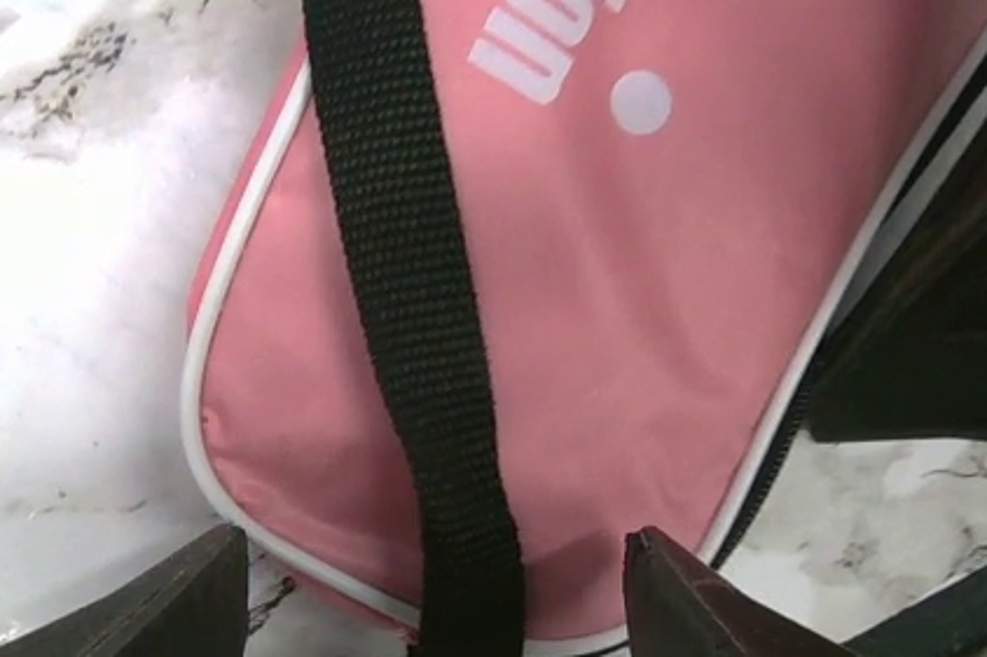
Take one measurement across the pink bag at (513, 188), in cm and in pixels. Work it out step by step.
Real span ≈ 10.4 cm
Edge pixels: (269, 111), (844, 294)
Span in pixels = √((844 − 269)² + (294 − 111)²) = 603 px
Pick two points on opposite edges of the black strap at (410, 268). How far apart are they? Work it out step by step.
Real span ≈ 1.8 cm
Edge pixels: (351, 279), (466, 259)
Span in pixels = √((466 − 351)² + (279 − 259)²) = 117 px
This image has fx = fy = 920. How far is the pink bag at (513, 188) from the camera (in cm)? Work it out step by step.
Depth = focal length × real span ÷ span in pixels = 920 × 10.4 ÷ 603 = 15.9 cm
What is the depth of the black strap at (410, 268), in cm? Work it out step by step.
Depth = focal length × real span ÷ span in pixels = 920 × 1.8 ÷ 117 = 14.2 cm
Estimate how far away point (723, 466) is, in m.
0.162
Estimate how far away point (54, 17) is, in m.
0.150
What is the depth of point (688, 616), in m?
0.107
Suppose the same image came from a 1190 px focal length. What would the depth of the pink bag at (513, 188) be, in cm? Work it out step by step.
Depth = focal length × real span ÷ span in pixels = 1190 × 10.4 ÷ 603 = 20.5 cm
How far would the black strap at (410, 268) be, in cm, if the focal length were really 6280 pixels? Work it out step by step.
Depth = focal length × real span ÷ span in pixels = 6280 × 1.8 ÷ 117 = 96.6 cm
